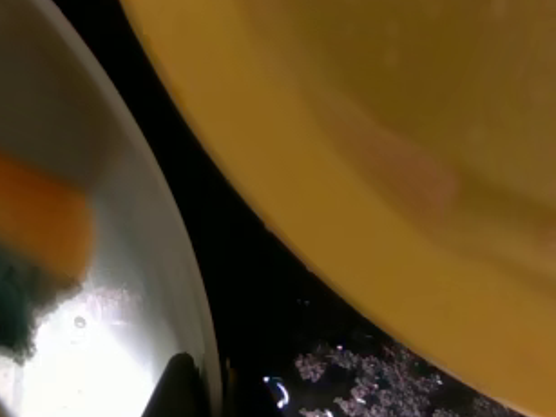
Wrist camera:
The distance between the lens and the point at (116, 0) is nine centimetres.
The distance between the lens and the point at (95, 82) is nine centimetres.
Seen from the camera, the point at (187, 336) lies at a depth of ten centimetres.
The estimated depth of the point at (513, 73) from the camera is eight centimetres.
The distance from the camera to the point at (292, 115) is nine centimetres.
From the lens, the point at (348, 187) is about nine centimetres away.
